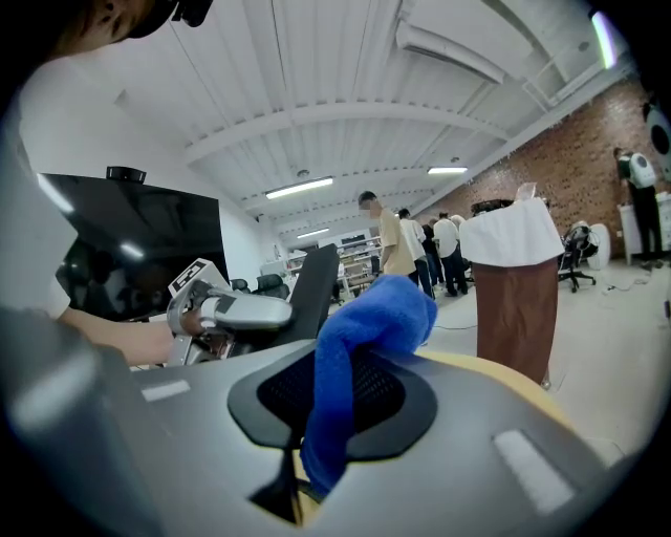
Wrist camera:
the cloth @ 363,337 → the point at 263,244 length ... 442 centimeters.
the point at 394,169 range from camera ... 329 centimeters.
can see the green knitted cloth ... No.
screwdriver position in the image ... Not in frame.
